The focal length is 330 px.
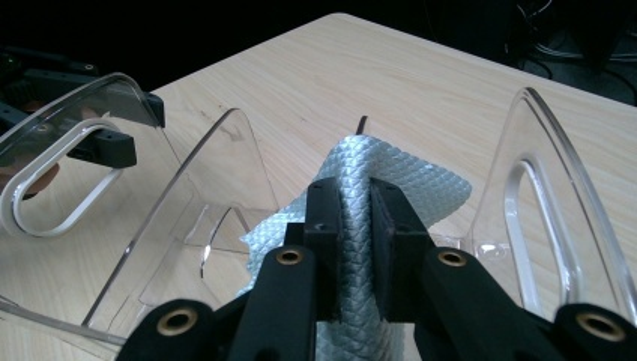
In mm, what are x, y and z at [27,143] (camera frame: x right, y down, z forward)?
(-160, -20, 179)

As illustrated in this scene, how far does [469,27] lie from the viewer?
1.413m

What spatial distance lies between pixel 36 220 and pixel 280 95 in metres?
0.300

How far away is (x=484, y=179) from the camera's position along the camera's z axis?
30.2 centimetres

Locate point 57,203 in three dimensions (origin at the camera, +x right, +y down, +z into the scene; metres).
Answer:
(-0.271, 0.024, 0.337)

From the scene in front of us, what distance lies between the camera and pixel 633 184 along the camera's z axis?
0.281 meters

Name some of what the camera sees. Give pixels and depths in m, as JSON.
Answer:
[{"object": "cloth", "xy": [421, 187], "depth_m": 0.118}]

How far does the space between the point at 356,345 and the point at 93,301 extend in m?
0.263

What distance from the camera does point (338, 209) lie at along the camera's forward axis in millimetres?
84

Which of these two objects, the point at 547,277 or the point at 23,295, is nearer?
the point at 547,277

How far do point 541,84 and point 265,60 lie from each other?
1.253ft

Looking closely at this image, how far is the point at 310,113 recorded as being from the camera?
0.403 meters

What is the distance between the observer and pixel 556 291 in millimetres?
226

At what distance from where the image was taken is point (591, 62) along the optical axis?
1.387m

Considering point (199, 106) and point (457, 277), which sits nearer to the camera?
point (457, 277)

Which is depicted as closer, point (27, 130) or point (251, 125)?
point (27, 130)

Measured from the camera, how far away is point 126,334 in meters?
0.236

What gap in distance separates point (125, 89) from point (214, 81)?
277 mm
